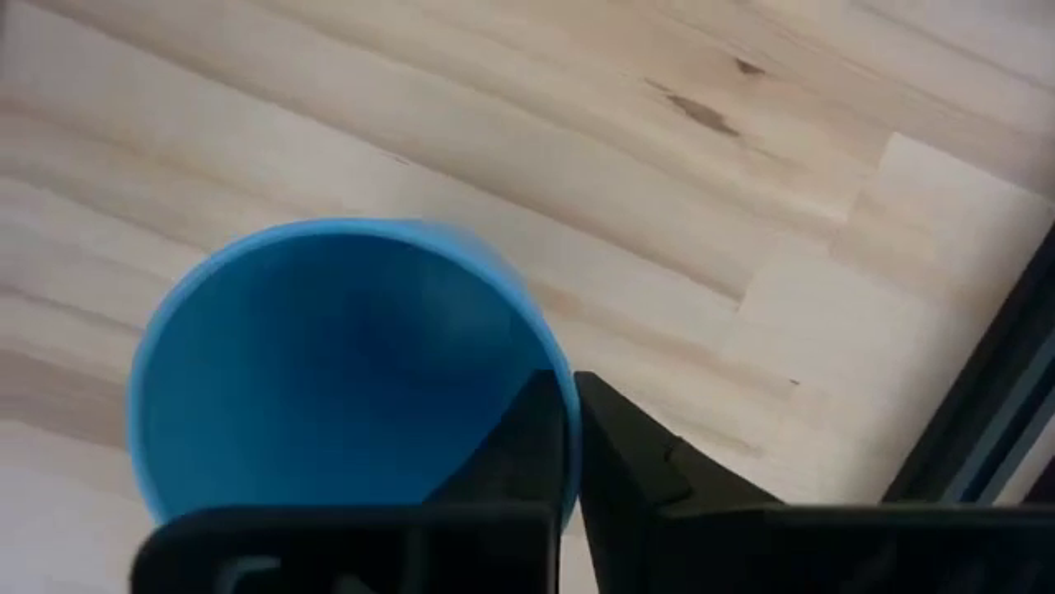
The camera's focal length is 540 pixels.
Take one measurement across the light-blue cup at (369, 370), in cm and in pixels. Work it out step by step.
Actual size: about 7.3 cm
Opposite edges: (132, 369), (569, 371)
Size in pixels = sqrt((569 - 132)^2 + (371 - 369)^2) = 437 px
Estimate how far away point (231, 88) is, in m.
0.182
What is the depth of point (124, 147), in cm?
18.5
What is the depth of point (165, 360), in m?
0.094
